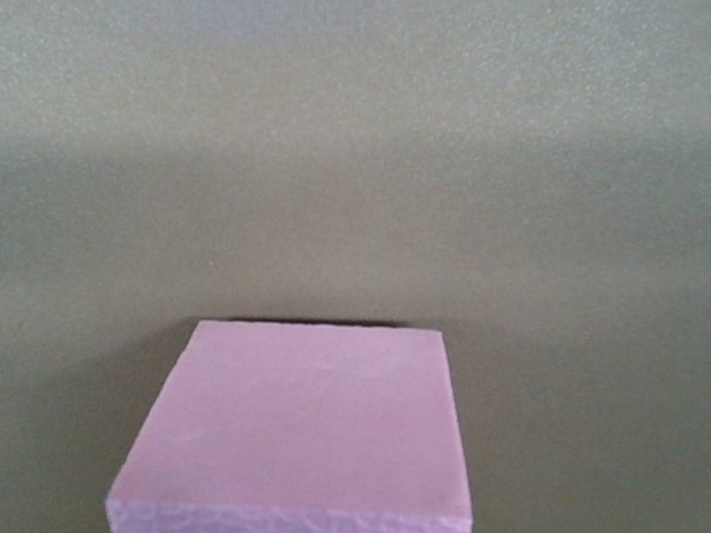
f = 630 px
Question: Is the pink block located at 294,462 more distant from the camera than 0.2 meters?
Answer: no

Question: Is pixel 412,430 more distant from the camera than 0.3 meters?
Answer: no

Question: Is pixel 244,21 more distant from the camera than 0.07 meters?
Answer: yes

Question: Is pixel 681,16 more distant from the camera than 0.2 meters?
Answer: no

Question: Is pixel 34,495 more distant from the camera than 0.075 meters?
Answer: yes

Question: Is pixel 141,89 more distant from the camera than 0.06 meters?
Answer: yes

